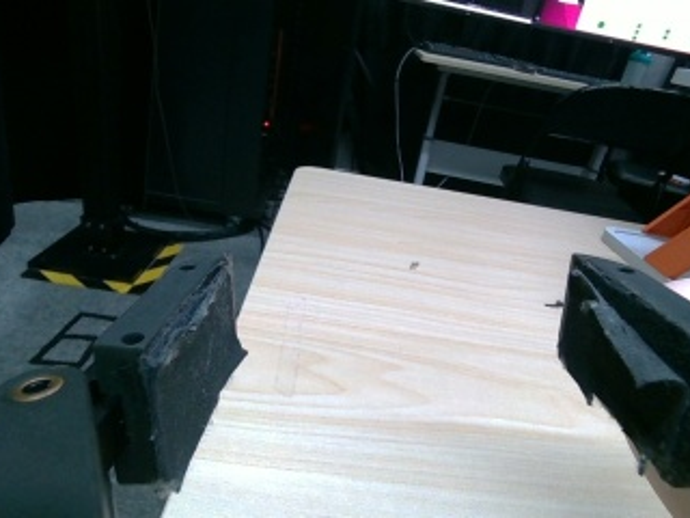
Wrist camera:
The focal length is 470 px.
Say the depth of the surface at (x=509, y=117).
205.9 centimeters
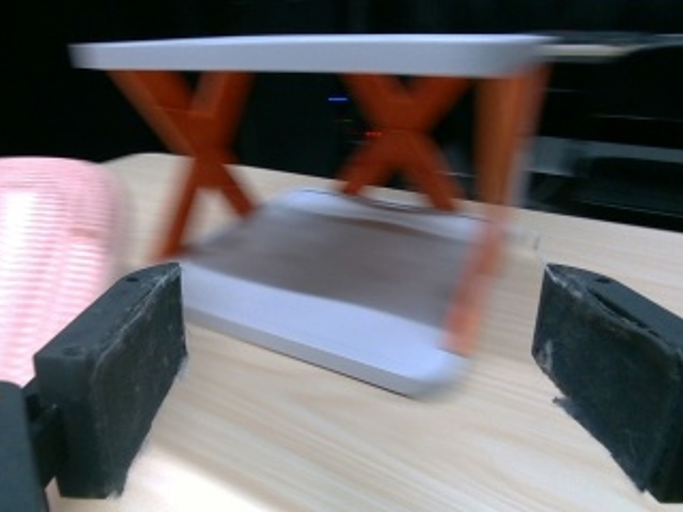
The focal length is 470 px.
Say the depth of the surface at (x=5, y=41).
103.0 centimeters
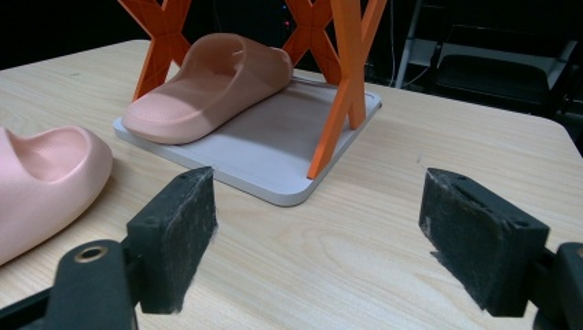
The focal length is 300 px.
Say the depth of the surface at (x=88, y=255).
6.1 centimeters
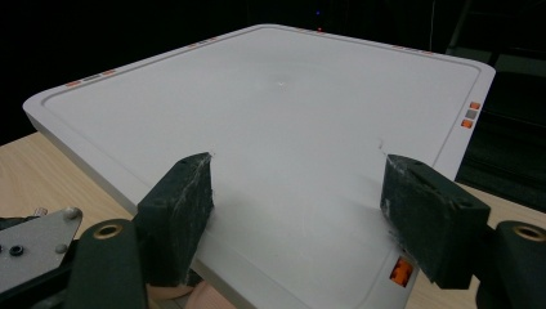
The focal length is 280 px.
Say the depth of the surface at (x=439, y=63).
23.7 centimeters
